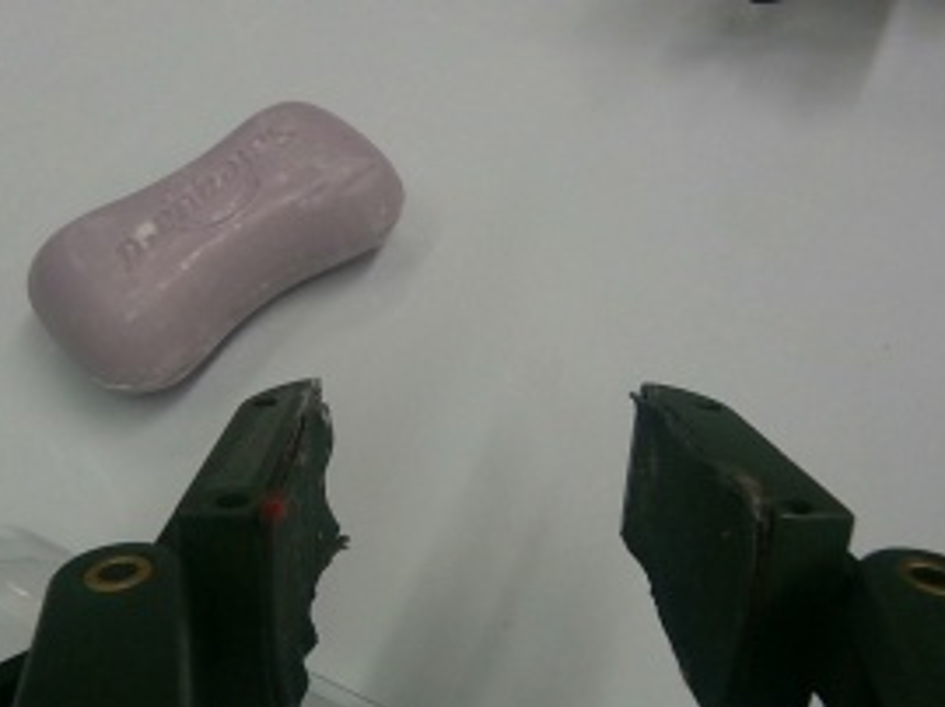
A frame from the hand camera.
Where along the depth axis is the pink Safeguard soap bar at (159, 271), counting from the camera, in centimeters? The pink Safeguard soap bar at (159, 271) sits about 17.0 cm away.
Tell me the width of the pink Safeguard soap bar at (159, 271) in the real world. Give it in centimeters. I'd put it at 3.7 cm.
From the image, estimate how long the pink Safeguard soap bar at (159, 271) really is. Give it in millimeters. I'd guess 89 mm.
